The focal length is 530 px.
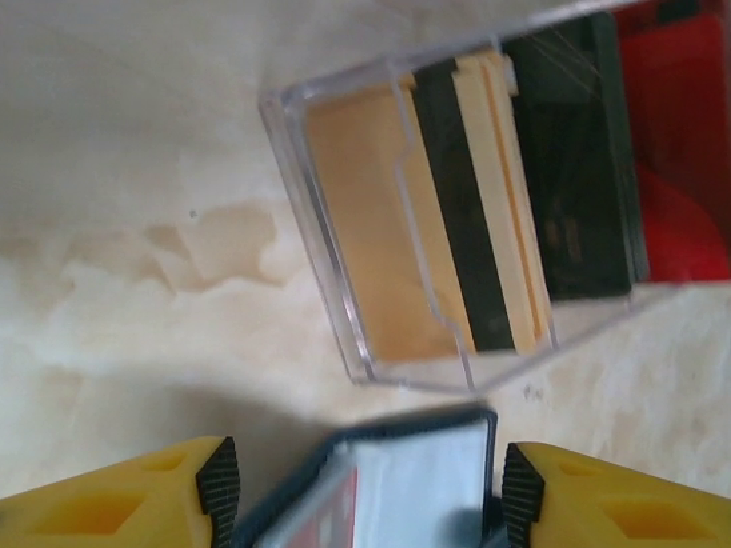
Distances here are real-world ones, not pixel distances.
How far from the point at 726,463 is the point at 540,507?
0.38 meters

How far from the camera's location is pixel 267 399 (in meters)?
0.18

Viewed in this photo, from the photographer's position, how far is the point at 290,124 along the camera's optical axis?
6.69 inches

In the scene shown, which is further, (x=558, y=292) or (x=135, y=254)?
(x=558, y=292)

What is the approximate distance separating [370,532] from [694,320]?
244mm

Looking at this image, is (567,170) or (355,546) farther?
(355,546)

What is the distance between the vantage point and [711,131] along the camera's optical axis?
160mm

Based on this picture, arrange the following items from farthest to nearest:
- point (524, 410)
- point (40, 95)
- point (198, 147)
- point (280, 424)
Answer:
1. point (524, 410)
2. point (280, 424)
3. point (198, 147)
4. point (40, 95)

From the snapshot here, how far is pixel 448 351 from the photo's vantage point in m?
0.17

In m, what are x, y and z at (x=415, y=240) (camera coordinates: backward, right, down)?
(-0.164, 0.016, -0.010)

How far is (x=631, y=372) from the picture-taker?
11.40 inches

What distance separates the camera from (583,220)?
0.536ft

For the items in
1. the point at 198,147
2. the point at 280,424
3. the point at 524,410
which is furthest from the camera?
the point at 524,410

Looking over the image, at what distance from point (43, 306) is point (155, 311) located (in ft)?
0.09

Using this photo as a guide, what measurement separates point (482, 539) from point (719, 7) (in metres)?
0.21

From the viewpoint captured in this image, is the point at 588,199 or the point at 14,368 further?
the point at 588,199

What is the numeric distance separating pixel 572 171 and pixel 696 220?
1.95 inches

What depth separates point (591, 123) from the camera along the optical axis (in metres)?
0.15

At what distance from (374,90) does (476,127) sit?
32 millimetres

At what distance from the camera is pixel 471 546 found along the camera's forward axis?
22.3cm

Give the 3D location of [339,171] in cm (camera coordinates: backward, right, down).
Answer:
(-16.6, -0.8, -3.2)

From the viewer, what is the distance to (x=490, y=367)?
0.23 m

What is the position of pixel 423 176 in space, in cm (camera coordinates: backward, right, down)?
(-15.5, 1.7, -2.9)
